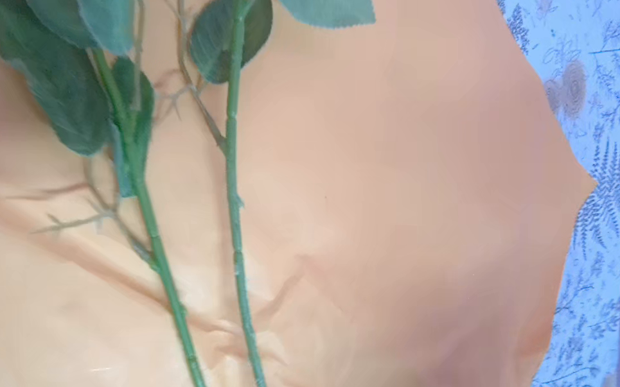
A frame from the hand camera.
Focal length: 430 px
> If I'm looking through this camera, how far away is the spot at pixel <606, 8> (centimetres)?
The depth is 44.9 centimetres.
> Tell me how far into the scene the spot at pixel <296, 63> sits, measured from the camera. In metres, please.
Approximately 0.225 metres.
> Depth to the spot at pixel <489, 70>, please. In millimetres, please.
That's 336 millimetres.
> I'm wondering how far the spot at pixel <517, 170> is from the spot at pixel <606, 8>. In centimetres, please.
About 18.7 centimetres apart.
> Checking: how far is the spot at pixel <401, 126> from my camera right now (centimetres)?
Roughly 27.8 centimetres.
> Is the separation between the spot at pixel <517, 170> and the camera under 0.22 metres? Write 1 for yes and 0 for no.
0
